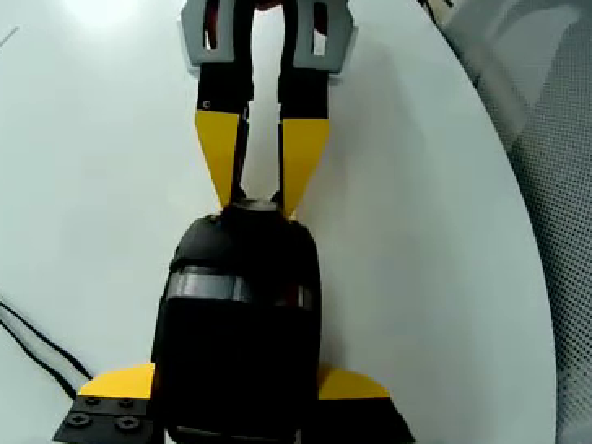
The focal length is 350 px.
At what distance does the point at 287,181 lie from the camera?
0.529ft

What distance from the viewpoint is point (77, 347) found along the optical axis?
14.6cm

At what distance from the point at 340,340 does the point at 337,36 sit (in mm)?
146

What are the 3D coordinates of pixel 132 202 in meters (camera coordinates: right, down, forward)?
(-0.099, -0.012, 0.193)

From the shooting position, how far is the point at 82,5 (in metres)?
0.343

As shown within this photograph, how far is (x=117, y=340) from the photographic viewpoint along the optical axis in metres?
0.152

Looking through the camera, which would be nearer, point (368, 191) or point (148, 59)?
point (368, 191)

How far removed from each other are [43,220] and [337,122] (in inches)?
8.43

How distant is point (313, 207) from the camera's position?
0.663 ft

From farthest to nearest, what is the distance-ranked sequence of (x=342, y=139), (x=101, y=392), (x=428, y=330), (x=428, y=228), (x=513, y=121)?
1. (x=513, y=121)
2. (x=342, y=139)
3. (x=428, y=228)
4. (x=428, y=330)
5. (x=101, y=392)

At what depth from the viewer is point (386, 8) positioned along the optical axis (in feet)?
1.167

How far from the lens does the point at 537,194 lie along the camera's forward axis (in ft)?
0.807

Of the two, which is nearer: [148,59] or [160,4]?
[148,59]

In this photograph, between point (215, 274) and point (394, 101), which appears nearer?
point (215, 274)

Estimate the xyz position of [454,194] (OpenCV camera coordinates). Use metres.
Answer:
(0.109, -0.018, 0.218)

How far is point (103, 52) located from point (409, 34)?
1.055ft

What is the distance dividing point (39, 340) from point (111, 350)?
0.047m

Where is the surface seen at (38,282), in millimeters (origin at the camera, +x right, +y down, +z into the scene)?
(-149, 37, 160)

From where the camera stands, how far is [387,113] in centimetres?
25.1

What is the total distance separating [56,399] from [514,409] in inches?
9.93

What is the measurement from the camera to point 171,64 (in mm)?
265

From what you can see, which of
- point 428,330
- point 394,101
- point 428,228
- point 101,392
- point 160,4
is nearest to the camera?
point 101,392

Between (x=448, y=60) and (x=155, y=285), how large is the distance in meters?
0.335
